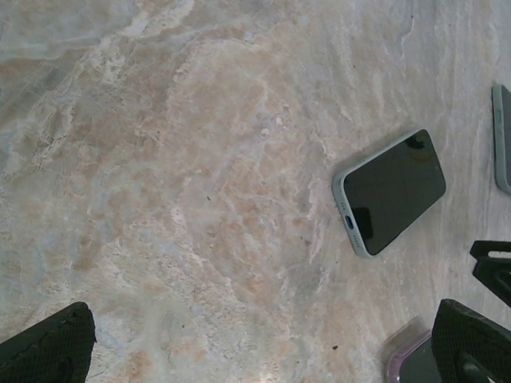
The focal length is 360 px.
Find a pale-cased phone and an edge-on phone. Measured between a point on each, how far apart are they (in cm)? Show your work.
Pale-cased phone: pixel (391, 192), depth: about 30.3 cm
Edge-on phone: pixel (509, 138), depth: about 48.0 cm
Difference in the image plane: about 24.1 cm
Depth difference = 48.0 - 30.3 = 17.7 cm
Straight-line distance = sqrt(difference in the image plane^2 + depth difference^2) = sqrt(24.1^2 + 17.7^2) = 29.9 cm
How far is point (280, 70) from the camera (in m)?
0.258
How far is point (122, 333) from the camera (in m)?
0.176
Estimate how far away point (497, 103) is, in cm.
48.0
